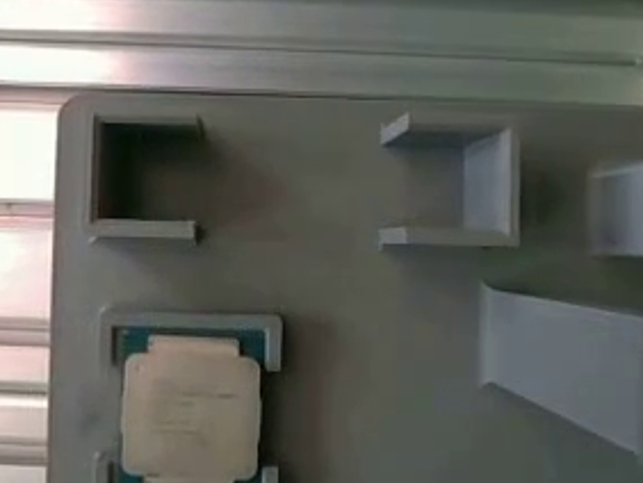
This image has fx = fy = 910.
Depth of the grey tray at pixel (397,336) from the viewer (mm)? 305 mm.
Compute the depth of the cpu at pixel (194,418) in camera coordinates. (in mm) 282 mm.
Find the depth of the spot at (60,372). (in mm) 291 mm.
